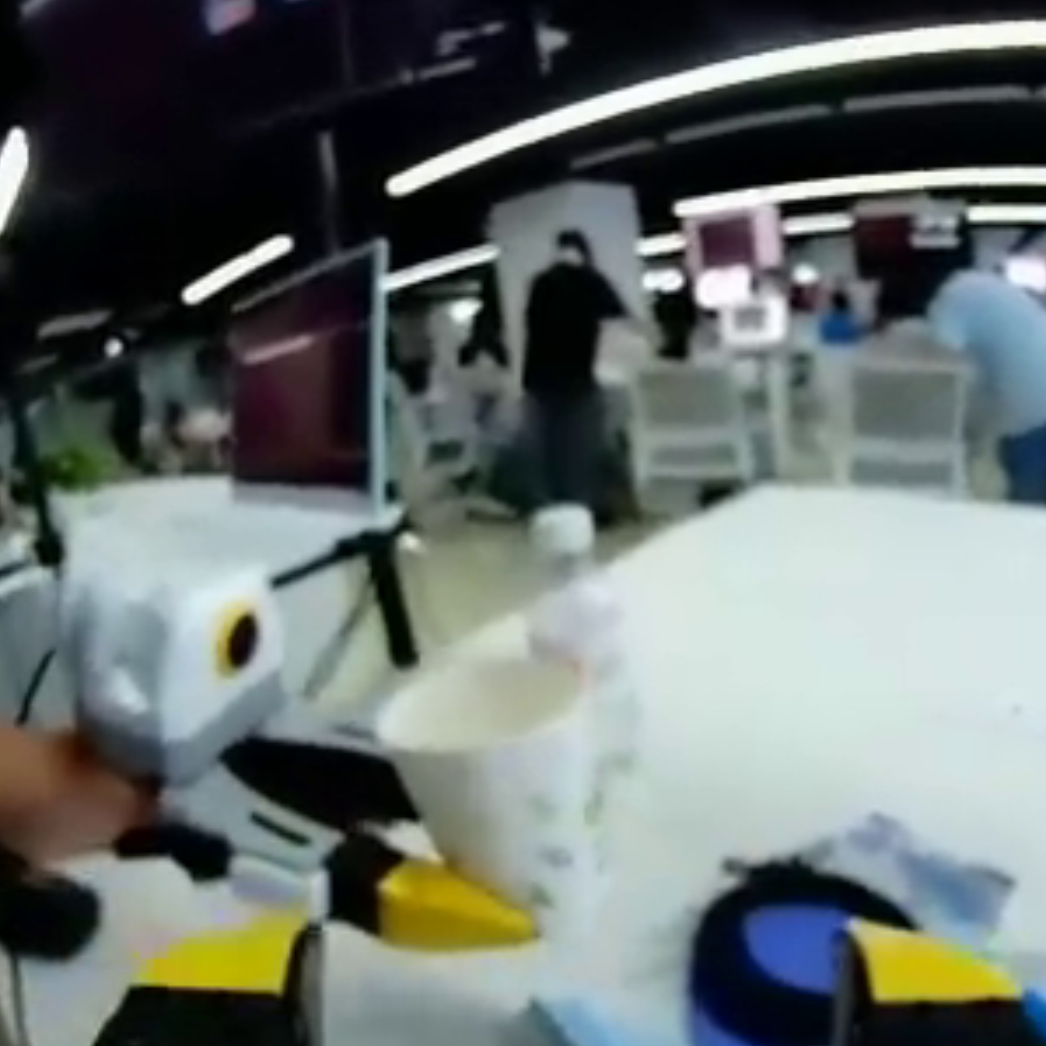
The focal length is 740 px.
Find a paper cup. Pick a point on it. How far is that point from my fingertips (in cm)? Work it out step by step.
Where the fingertips would meet: at (629, 907), depth ≈ 12.8 cm
Paper cup: at (526, 806), depth ≈ 20.8 cm
Ahead = object depth - fingertip depth = 20.8 - 12.8 = 8.0 cm
Right of the fingertips ≈ -2.3 cm
Down from the fingertips ≈ 0.2 cm
Straight-line distance = √(ahead² + right² + down²) = √(8.0² + (-2.3)² + 0.2²) = 8.3 cm
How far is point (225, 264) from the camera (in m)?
4.343
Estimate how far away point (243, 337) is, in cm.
79.2
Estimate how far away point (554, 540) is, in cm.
42.8
